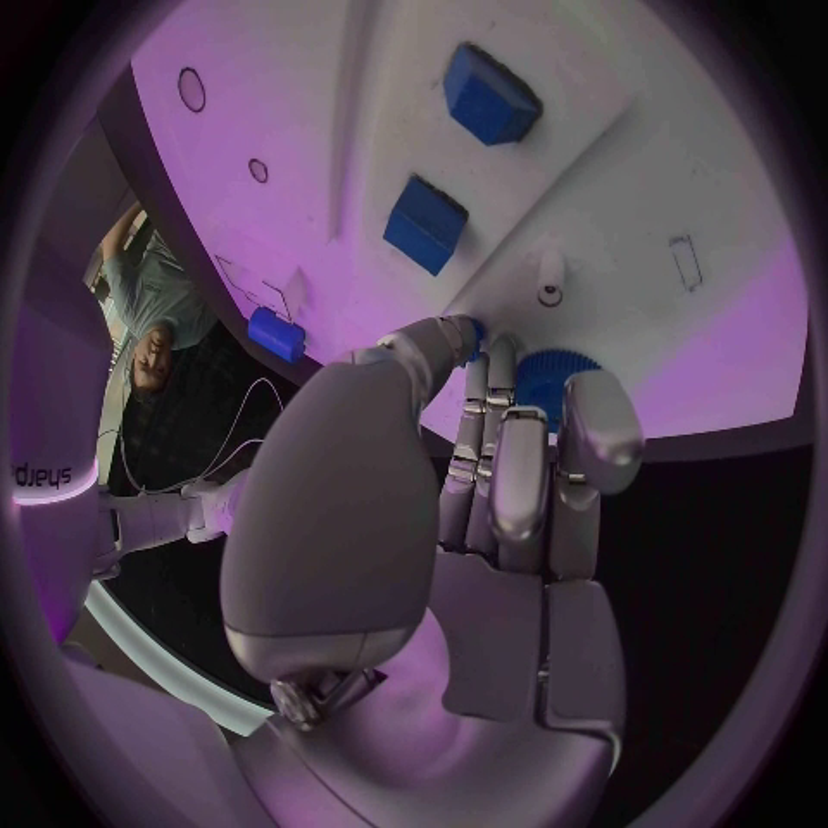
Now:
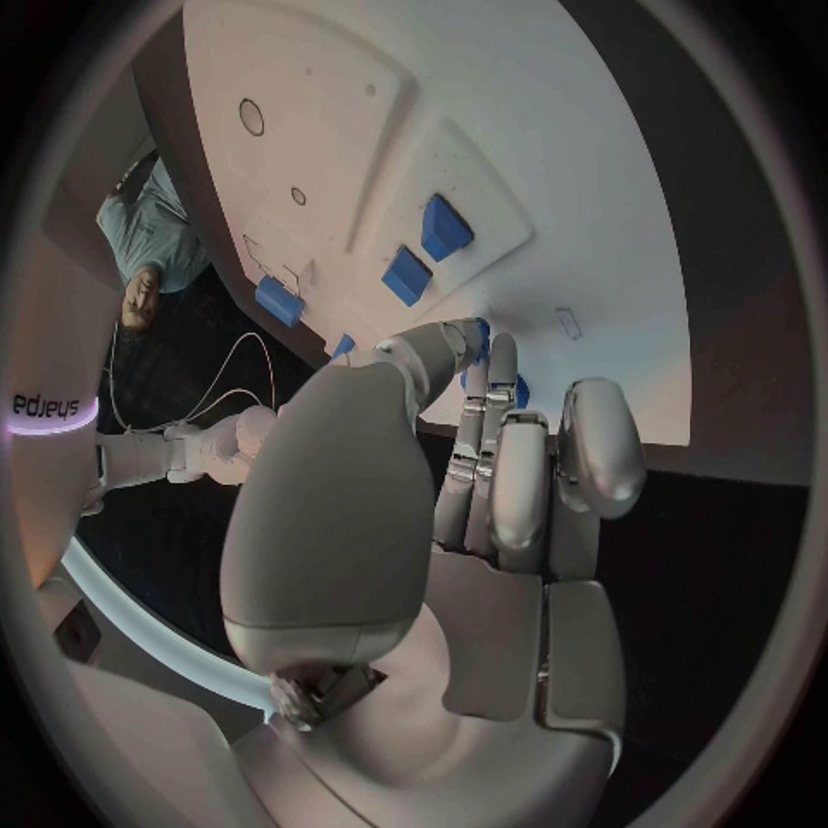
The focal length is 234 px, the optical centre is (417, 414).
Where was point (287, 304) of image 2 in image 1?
[283, 335]
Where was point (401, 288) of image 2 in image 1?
[419, 243]
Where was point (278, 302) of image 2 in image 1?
[273, 335]
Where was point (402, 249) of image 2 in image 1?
[413, 181]
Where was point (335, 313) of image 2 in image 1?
[339, 334]
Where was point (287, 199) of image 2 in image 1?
[247, 182]
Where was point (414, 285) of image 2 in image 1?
[441, 233]
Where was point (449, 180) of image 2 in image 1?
[481, 13]
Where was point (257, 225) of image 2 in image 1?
[229, 240]
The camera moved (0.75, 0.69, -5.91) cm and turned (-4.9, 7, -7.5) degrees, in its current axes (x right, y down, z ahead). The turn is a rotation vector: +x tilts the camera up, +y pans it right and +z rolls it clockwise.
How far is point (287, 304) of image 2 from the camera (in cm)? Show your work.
Match in image 1: (283, 335)
Lens distortion: too large to triangulate
Depth by eye ≈ 23.9 cm
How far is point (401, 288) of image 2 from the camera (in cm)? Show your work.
Match in image 1: (419, 243)
Lens distortion: too large to triangulate
Depth by eye ≈ 11.7 cm
